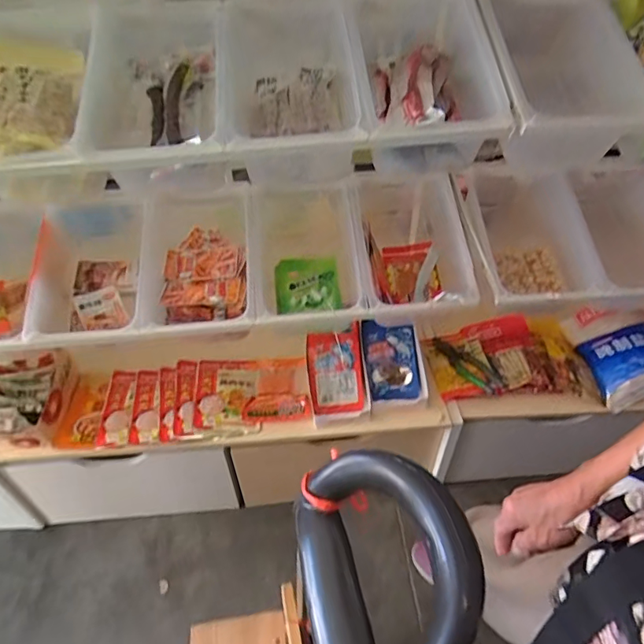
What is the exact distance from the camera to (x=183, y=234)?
3.293ft

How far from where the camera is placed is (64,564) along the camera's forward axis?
110.9 centimetres

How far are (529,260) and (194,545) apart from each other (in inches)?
38.55

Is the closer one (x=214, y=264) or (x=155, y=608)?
(x=214, y=264)

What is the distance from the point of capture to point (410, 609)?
1.076 metres

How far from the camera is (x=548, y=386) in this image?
1.069 m

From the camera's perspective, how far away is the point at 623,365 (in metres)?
1.058

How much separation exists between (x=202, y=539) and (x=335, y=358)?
0.549m

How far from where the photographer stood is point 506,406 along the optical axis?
105.8 cm

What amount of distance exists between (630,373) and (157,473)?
3.468 ft

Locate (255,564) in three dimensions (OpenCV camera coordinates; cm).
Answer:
(-15.4, 56.4, 112.0)

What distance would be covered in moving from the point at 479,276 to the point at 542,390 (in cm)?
32.8

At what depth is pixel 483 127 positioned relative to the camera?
660 millimetres

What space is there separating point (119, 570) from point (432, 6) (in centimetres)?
135.2

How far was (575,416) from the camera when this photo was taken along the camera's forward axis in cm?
108.5

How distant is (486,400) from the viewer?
41.72 inches

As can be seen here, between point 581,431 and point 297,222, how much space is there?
87.4 cm

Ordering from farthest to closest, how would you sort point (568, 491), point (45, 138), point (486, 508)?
1. point (486, 508)
2. point (45, 138)
3. point (568, 491)

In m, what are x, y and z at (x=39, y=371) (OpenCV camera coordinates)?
(-0.564, 0.098, 0.964)

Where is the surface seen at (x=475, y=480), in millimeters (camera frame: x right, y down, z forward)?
(391, 406, 1233)

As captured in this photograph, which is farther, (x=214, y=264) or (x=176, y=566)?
(x=176, y=566)

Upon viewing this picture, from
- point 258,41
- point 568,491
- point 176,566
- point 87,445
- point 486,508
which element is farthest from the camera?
point 176,566

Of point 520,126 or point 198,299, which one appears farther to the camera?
point 198,299
